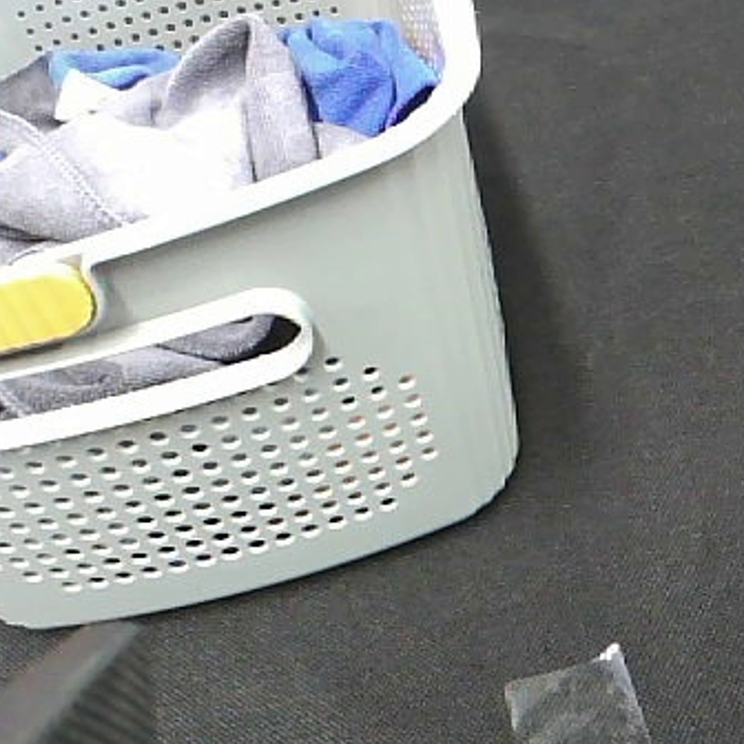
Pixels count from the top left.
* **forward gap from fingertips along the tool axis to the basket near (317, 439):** 0.246 metres
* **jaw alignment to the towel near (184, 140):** 0.109 metres left, 0.017 metres up
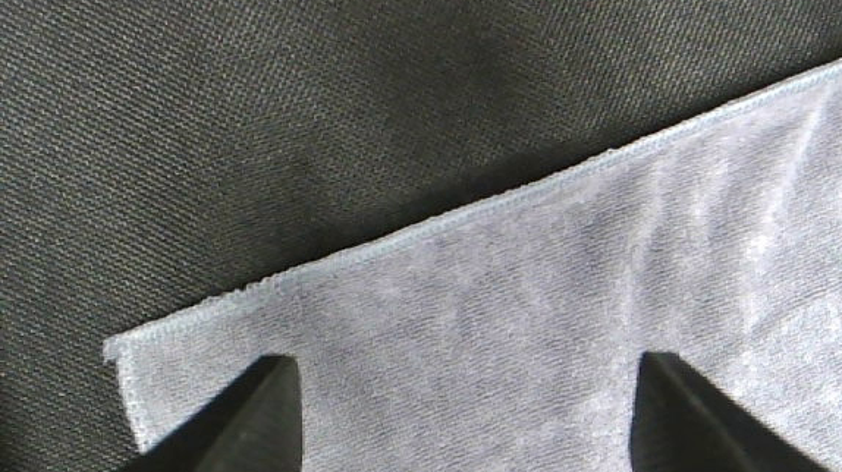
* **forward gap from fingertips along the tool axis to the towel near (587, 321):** 0.097 metres
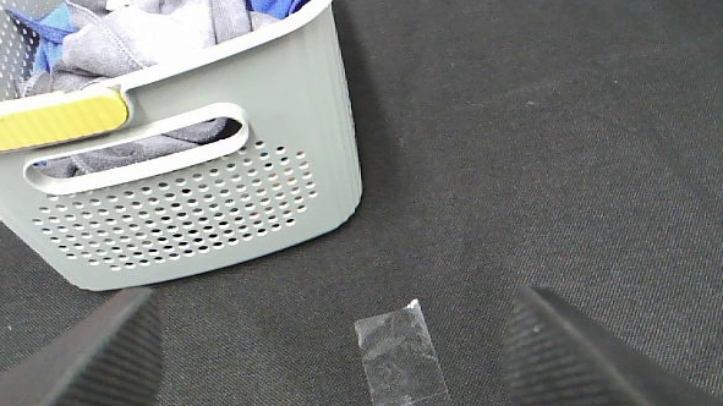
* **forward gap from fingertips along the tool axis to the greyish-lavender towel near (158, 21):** 0.352 metres
